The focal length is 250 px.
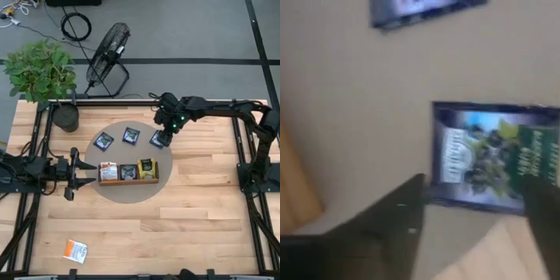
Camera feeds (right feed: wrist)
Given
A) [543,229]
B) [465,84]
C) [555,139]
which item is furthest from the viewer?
[465,84]

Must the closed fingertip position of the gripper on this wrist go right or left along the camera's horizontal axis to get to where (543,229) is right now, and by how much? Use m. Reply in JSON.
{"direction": "right", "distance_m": 0.018}

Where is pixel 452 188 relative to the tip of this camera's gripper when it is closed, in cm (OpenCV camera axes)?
(-0.4, 1.1, 5.2)

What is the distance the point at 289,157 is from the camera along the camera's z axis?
0.193m

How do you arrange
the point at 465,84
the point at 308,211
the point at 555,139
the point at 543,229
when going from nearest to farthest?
the point at 543,229 → the point at 555,139 → the point at 465,84 → the point at 308,211

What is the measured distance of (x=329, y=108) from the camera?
0.628 feet

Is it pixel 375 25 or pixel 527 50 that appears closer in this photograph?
pixel 527 50

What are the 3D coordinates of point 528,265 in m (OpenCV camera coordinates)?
(0.066, 0.076, 0.144)

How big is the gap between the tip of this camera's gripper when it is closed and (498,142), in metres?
0.051

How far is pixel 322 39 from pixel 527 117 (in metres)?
0.154

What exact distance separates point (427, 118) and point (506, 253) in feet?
0.321

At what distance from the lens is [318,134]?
0.195 meters

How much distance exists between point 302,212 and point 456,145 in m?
0.111

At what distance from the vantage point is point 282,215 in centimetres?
16.6

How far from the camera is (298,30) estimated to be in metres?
0.200

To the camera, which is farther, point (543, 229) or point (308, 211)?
point (308, 211)

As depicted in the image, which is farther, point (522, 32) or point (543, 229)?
point (522, 32)

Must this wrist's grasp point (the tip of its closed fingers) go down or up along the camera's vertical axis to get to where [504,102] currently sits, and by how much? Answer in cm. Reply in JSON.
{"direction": "up", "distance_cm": 4.2}

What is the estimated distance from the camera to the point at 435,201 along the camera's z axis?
0.163m

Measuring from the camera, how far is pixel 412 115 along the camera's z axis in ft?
0.554

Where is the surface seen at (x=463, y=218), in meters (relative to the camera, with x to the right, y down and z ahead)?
(0.028, 0.049, 0.157)

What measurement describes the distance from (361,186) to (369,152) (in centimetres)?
2.4

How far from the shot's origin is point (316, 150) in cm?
19.6

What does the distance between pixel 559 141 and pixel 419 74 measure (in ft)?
0.316

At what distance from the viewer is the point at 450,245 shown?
160mm

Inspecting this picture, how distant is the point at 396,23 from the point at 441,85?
5.1cm

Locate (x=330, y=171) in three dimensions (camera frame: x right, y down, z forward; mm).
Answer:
(-63, 23, 192)
